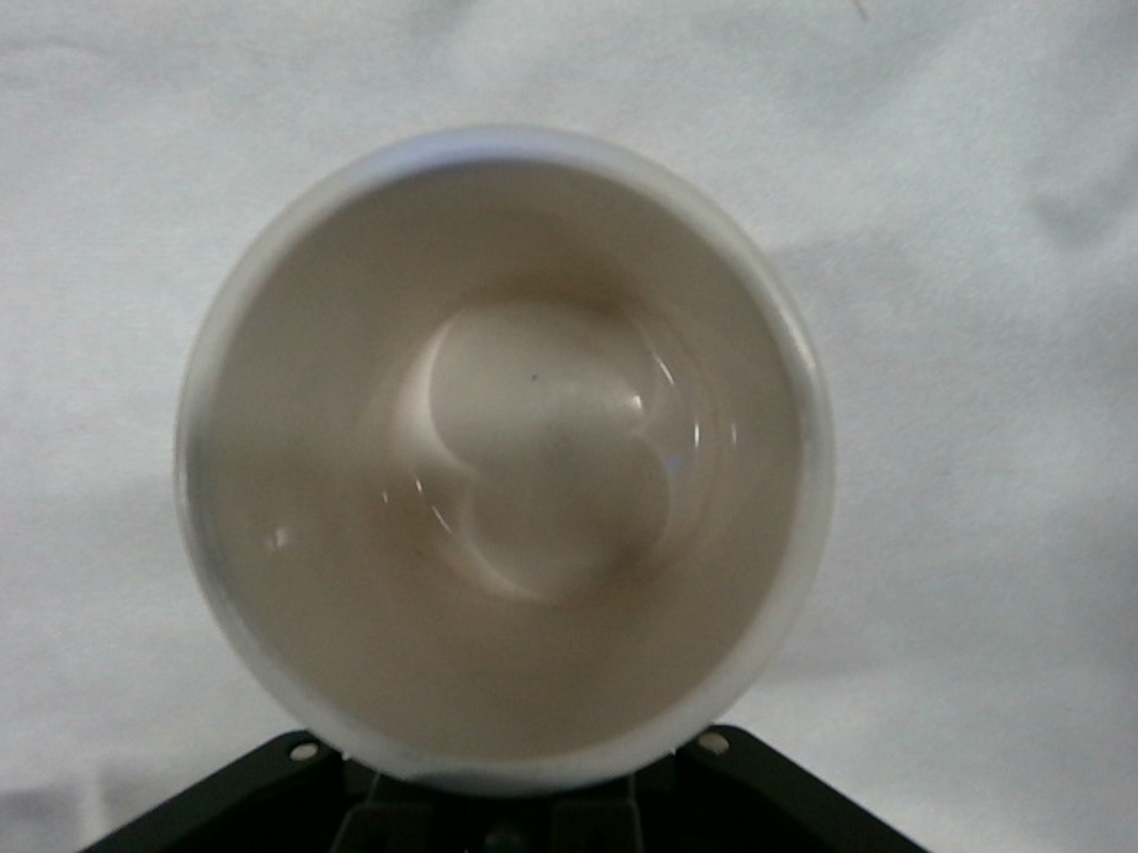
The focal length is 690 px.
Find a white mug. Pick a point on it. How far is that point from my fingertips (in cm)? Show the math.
Where the fingertips would meet: pixel (527, 679), depth ≈ 16.4 cm
White mug: pixel (507, 445), depth ≈ 18.2 cm
Ahead = object depth − fingertip depth = 18.2 − 16.4 = 1.8 cm
Right of the fingertips ≈ -0.6 cm
Down from the fingertips ≈ -5.6 cm
Total distance = √(ahead² + right² + down²) = √(1.8² + (-0.6)² + (-5.6)²) = 5.9 cm
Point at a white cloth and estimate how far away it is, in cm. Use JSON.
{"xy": [927, 159], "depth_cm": 18.8}
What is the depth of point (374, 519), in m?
0.163
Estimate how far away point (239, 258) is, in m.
0.208
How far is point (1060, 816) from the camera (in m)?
0.188
